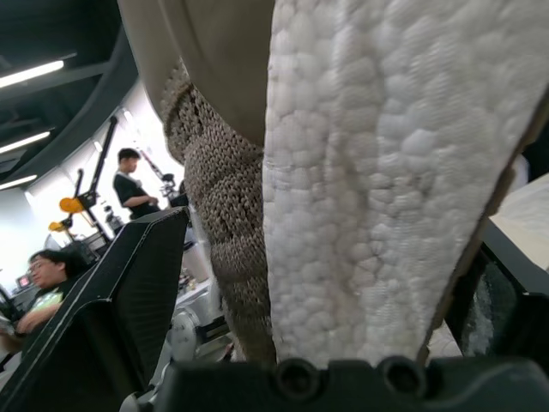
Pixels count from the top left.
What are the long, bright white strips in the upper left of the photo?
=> They are ceiling lights.
Between the point at (194,307) and the pebbly white foam sole located at (370,172), what's the distance? I need it in meters.
=> 0.288 meters.
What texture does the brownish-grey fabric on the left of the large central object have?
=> It has a knitted texture with small holes or loops.
How far is the point at (180,324) from where the picture was taken? I need it in meters.
=> 0.323 meters.
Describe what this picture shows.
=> A close-up of a shoe with a bumpy white sole and brownish-grey knit fabric fills much of the view, with dark gripper parts at the edge and two people and robot-like arms in a bright room behind.
What's the depth to the pebbly white foam sole located at (370,172)? I need it in meters.
=> 0.063 meters.
distance from camera to the point at (194,307)? I need it in meters.
=> 0.314 meters.
